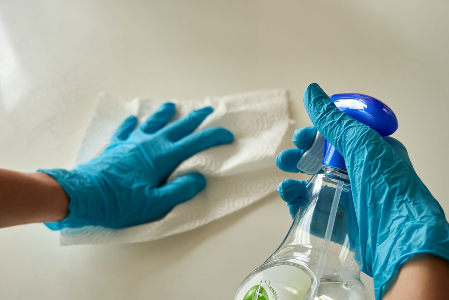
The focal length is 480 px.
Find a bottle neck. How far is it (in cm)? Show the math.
Position in the image: (336, 173)
Edge pixels: (321, 168), (349, 178)
Apparent size = sqrt((349 - 321)^2 + (178 - 168)^2) = 30 px
Actual size ≈ 2.2 cm
Depth = focal length * actual size / apparent size = 480 * 2.2 / 30 = 35.2 cm
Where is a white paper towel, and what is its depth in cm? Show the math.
Position in the image: (217, 164)
Edge pixels: (62, 230), (290, 120)
Apparent size = sqrt((290 - 62)^2 + (230 - 120)^2) = 253 px
Actual size ≈ 28.1 cm
Depth = focal length * actual size / apparent size = 480 * 28.1 / 253 = 53.3 cm
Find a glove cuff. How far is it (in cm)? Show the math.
Position in the image: (79, 195)
Edge pixels: (76, 167), (83, 225)
Apparent size = sqrt((83 - 76)^2 + (225 - 167)^2) = 58 px
Actual size ≈ 5.8 cm
Depth = focal length * actual size / apparent size = 480 * 5.8 / 58 = 48.0 cm
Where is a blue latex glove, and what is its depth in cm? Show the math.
Position in the image: (137, 171)
Edge pixels: (49, 225), (224, 128)
Apparent size = sqrt((224 - 49)^2 + (225 - 128)^2) = 200 px
Actual size ≈ 21.3 cm
Depth = focal length * actual size / apparent size = 480 * 21.3 / 200 = 51.1 cm
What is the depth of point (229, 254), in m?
0.47
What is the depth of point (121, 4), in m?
0.73
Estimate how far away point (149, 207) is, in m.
0.50
